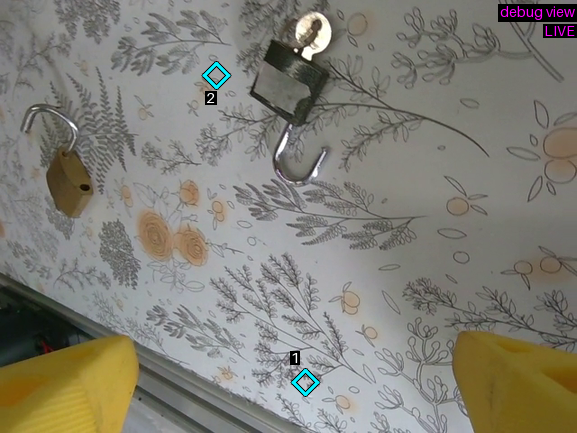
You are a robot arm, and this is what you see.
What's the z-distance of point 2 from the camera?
It's about 7.9 inches away.

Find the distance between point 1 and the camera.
The depth is 8.7 inches.

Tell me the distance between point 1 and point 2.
It comes to 7.6 inches.

